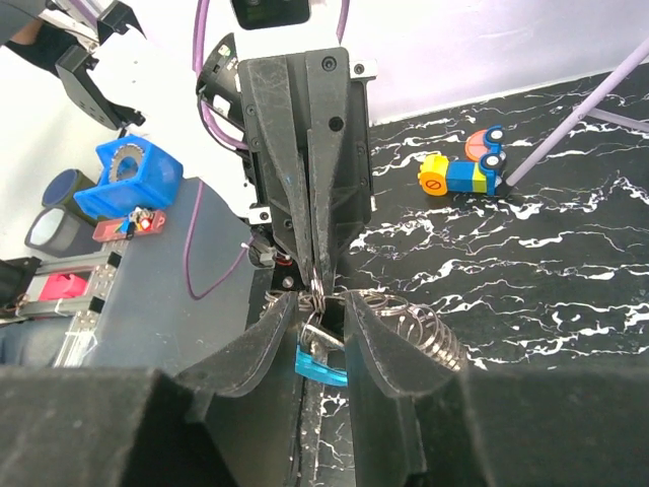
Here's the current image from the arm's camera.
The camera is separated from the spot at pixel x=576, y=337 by 18 inches.
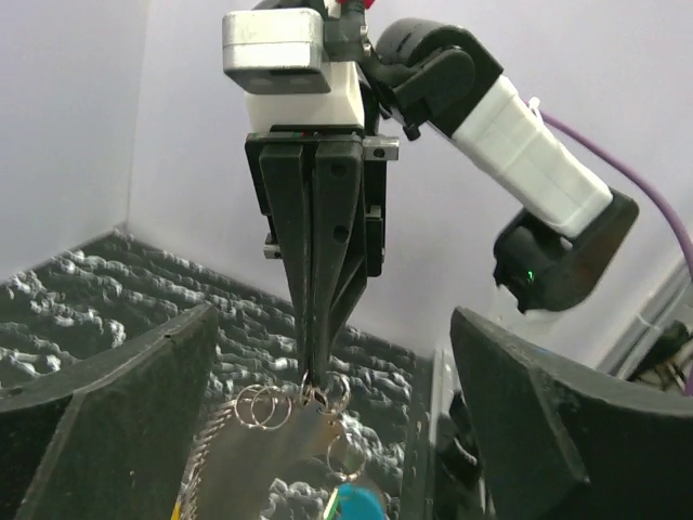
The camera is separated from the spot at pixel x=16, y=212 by 27 inches.
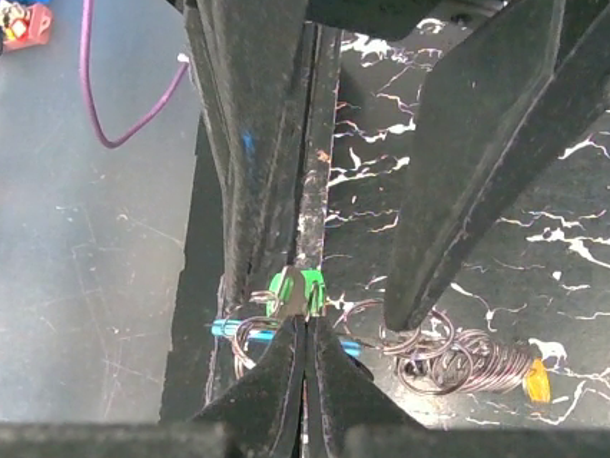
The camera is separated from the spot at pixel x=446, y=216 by 5 inches.
